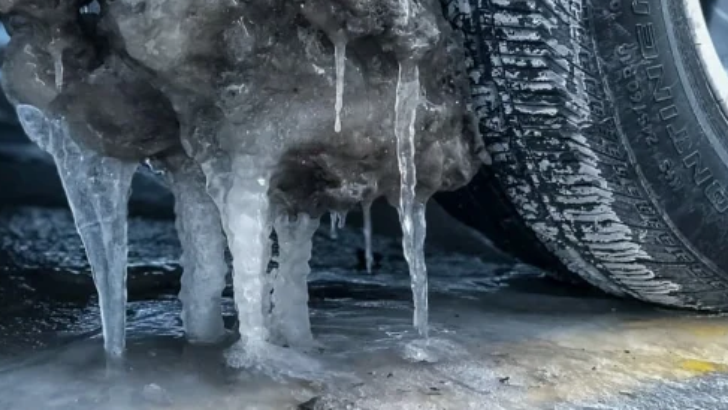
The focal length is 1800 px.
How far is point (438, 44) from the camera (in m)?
1.18
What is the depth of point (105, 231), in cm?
119.4
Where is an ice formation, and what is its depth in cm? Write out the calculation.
Pixel: (248, 106)
Edge pixels: (11, 44), (477, 165)
Span in pixels = sqrt((477 - 11)^2 + (165 - 44)^2) = 481 px
Actual span: about 30.8 cm
Distance = focal length * actual span / span in pixels = 1800 * 30.8 / 481 = 115.3 cm
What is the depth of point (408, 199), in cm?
120.4
